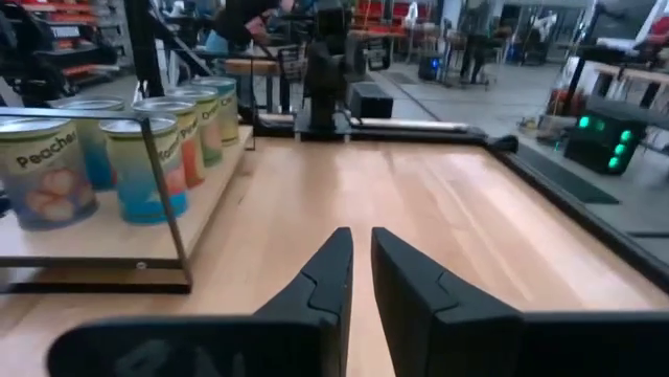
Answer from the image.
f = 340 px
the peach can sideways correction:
Left 27.8 cm.
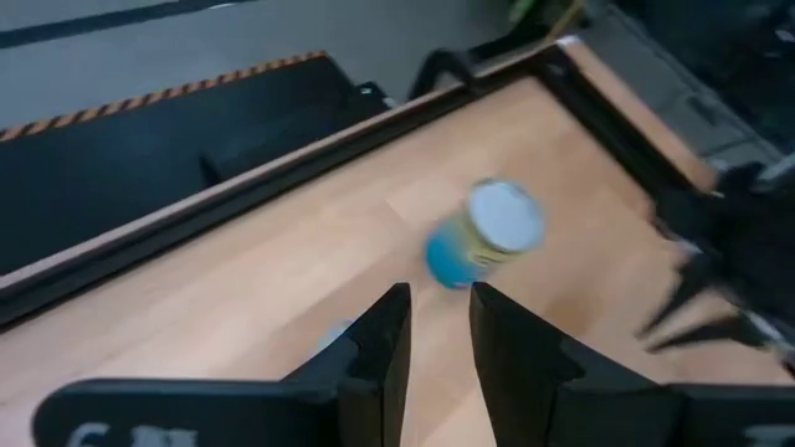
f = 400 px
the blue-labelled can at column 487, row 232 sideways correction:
Right 5.6 cm.
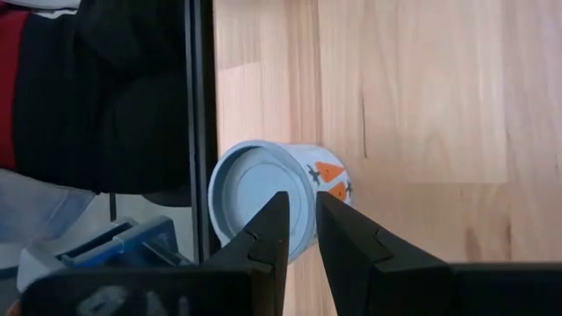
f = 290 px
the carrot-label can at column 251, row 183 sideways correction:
Left 2.5 cm.
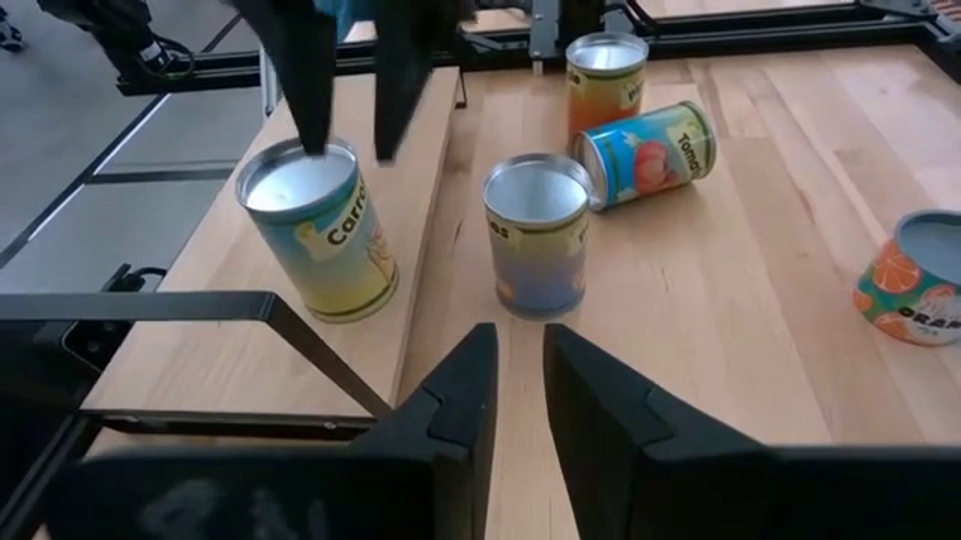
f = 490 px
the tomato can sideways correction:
Right 12.4 cm.
